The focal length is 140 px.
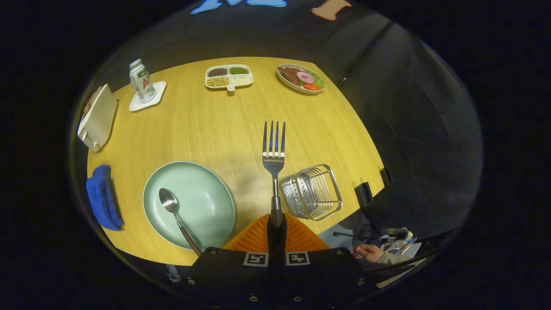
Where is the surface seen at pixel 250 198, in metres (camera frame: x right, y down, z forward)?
(-0.060, 0.098, 0.275)

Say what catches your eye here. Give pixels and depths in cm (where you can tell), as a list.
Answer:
- silver steel fork (273, 150)
- perforated metal liner (311, 192): 31.1 cm
- yellow wooden table (206, 125): 31.1 cm
- round pale green plate (189, 204): 22.0 cm
- dark handle (177, 217): 19.5 cm

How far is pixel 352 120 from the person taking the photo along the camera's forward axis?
0.503 meters

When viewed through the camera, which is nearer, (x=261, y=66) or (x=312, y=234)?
(x=312, y=234)

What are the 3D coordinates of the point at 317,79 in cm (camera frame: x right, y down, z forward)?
(16.6, -39.6, 50.3)

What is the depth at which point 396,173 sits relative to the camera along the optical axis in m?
0.554

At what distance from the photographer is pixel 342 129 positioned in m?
0.453

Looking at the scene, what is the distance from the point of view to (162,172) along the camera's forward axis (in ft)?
0.685

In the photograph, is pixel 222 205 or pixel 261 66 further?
pixel 261 66

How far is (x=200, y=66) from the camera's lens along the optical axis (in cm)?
38.1

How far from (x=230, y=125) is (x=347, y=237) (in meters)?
1.632

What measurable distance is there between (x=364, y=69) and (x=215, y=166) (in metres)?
0.914

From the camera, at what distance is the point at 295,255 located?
0.064m

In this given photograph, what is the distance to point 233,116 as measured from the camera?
34.5cm

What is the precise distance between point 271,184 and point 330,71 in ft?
2.805

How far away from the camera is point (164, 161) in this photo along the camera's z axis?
23.8 centimetres

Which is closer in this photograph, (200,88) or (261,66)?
(200,88)

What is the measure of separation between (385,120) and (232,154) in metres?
0.770
